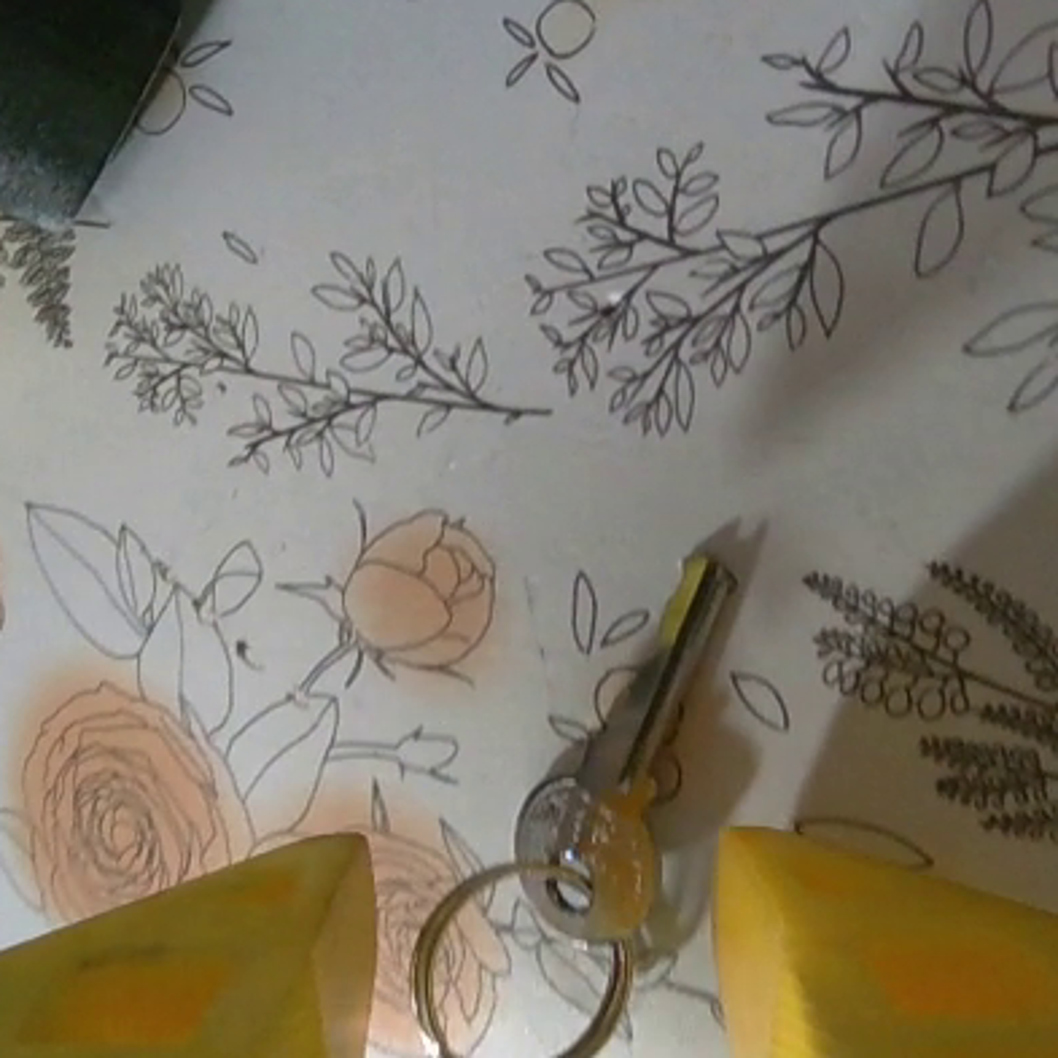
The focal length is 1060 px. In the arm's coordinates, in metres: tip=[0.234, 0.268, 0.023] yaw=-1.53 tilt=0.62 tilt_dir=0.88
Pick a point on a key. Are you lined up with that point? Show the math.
Key: at (639, 714)
Spot straight below the gripper: (582, 857)
Gap right in the picture ≈ 0.005 m
Gap up in the picture ≈ 0.013 m
Picture right, in the arm's axes = (cos(yaw), sin(yaw)) = (cos(-1.53), sin(-1.53)) = (0.041, -0.999)
Picture up, in the arm's axes = (-sin(yaw), cos(yaw)) = (0.999, 0.041)
Move = gap right × picture right + gap up × picture up = 0.005 × (0.041, -0.999) + 0.013 × (0.999, 0.041) = (0.013, -0.004) m
Target = tip + move = (0.234, 0.268) + (0.013, -0.004) = (0.247, 0.264) m
Distance to move = √(0.013² + (-0.004)²) = 0.014 m
Lined up (within 0.02 m)? 0.014 < 0.02, so yes
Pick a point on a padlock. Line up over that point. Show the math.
Padlock: at (9, 9)
Spot straight below the gripper: (582, 857)
Gap right in the picture ≈ -0.051 m
Gap up in the picture ≈ 0.083 m
Picture right, in the arm's axes = (cos(yaw), sin(yaw)) = (cos(-1.53), sin(-1.53)) = (0.041, -0.999)
Picture up, in the arm's axes = (-sin(yaw), cos(yaw)) = (0.999, 0.041)
Move = gap right × picture right + gap up × picture up = -0.051 × (0.041, -0.999) + 0.083 × (0.999, 0.041) = (0.081, 0.054) m
Target = tip + move = (0.234, 0.268) + (0.081, 0.054) = (0.315, 0.322) m
Distance to move = √(0.081² + 0.054²) = 0.097 m
Already lined up (within 0.02 m)? 0.097 ≥ 0.02, so no
